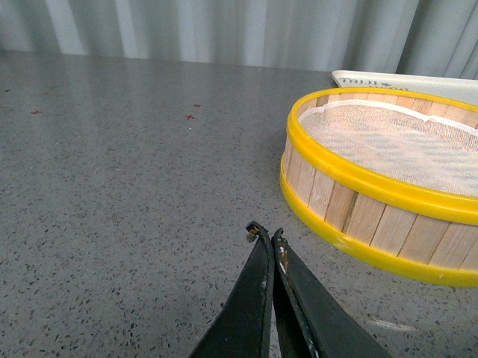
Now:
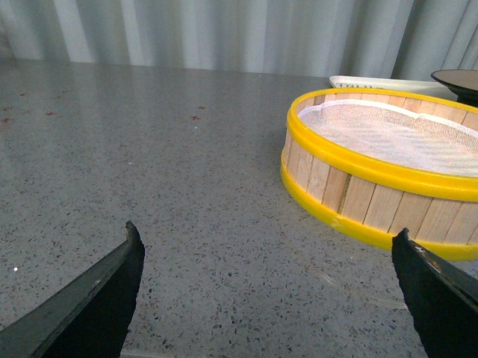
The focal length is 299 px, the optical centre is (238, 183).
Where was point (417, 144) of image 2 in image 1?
[427, 150]
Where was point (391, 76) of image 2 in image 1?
[397, 68]
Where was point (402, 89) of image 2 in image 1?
[411, 87]
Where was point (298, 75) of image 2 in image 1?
[299, 69]
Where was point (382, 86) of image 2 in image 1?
[388, 81]
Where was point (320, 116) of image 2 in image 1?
[323, 118]
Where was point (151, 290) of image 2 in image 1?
[133, 325]
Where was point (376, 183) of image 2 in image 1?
[386, 204]
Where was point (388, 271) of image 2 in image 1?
[398, 300]
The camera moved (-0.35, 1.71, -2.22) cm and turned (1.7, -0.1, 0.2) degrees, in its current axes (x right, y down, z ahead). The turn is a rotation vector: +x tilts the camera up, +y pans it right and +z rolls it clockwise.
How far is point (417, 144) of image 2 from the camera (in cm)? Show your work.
Same point in image 1: (427, 150)
Lens distortion: small
Without the rotation = (427, 150) rotated by (-1.7, 0.1, -0.2) degrees = (427, 158)
Disparity in y = 158 - 144 = 14 px
Pixels from centre = 158 - 183 = -25 px
Depth = (focal length * move down - pixels from centre * move ahead) / disparity = (299 * 1.71 - (-25) * (-2.22)) / 14 = (511.29 - 55.5) / 14 = 455.79 / 14 = 32.6 cm
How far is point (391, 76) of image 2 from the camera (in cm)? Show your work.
Same point in image 1: (397, 68)
Lens distortion: small
Without the rotation = (397, 68) rotated by (-1.7, 0.1, -0.2) degrees = (396, 77)
Disparity in x = 396 - 391 = 5 px, too small to triangulate
Depth ≈ 72.2 cm
